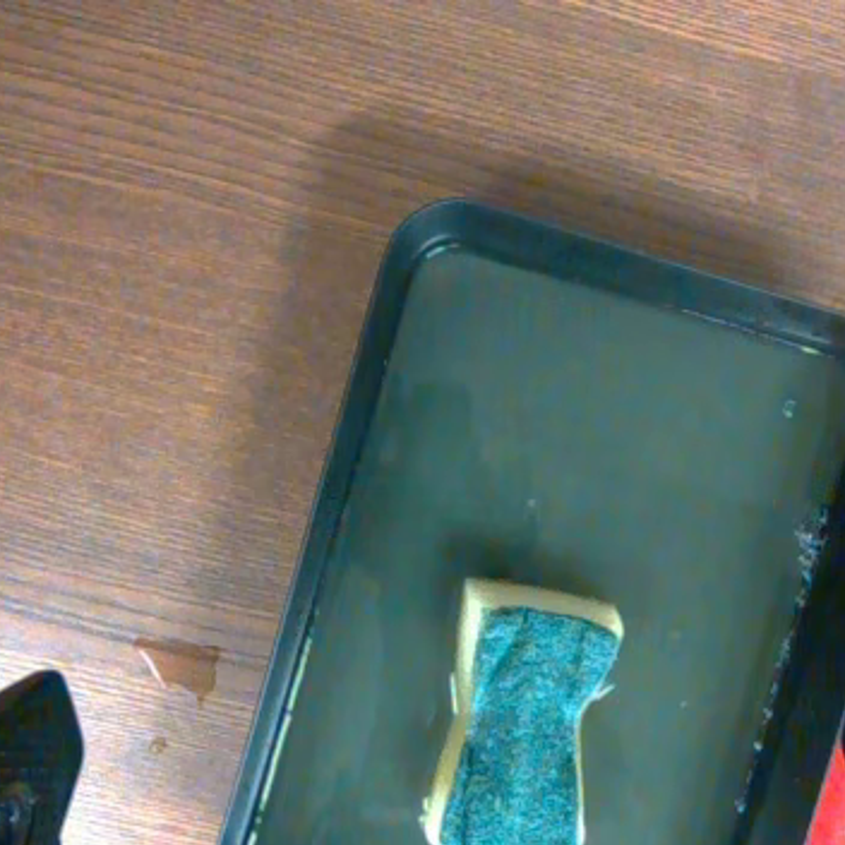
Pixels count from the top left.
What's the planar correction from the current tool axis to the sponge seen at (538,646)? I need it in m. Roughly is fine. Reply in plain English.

To center the sponge seen at (538,646) on the tool axis, the gripper moves 0.02 m to the right and 0.11 m down.

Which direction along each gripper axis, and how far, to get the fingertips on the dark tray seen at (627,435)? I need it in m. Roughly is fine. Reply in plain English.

Measured from the fingertips in the gripper's frame, the dark tray seen at (627,435) lies 0.06 m to the right, 0.06 m down and 0.19 m forward.

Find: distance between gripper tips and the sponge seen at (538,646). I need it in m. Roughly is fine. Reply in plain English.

The distance from the fingertips to the sponge seen at (538,646) is 0.18 m.

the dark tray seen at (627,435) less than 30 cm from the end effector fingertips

Yes

